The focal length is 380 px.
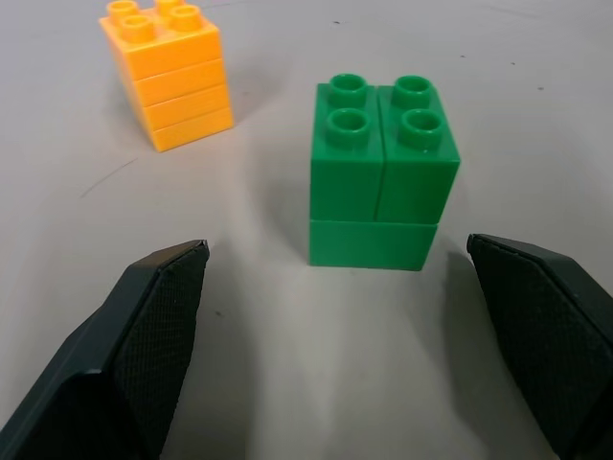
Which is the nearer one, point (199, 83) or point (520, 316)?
point (520, 316)

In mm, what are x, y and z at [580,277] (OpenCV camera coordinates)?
(49, 9, 67)

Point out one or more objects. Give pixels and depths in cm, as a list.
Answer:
- green cube (376, 172): 8.2 cm
- yellow cube (170, 78): 12.4 cm

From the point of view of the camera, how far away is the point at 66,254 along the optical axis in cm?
10.7

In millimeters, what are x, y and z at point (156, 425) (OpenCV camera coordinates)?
(-26, 35, 66)

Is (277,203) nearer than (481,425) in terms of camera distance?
No

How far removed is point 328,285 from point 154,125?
84 millimetres

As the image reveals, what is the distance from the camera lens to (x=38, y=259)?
0.347ft

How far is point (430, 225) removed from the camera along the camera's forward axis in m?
0.09

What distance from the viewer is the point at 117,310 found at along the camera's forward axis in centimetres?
6.2

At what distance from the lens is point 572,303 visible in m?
0.06

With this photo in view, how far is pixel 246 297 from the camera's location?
0.10 metres

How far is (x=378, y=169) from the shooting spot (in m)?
0.08

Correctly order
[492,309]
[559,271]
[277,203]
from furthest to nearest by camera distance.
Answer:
1. [277,203]
2. [492,309]
3. [559,271]

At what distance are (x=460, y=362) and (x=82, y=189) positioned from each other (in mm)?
125

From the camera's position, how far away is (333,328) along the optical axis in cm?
9.2

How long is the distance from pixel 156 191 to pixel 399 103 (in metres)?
0.08
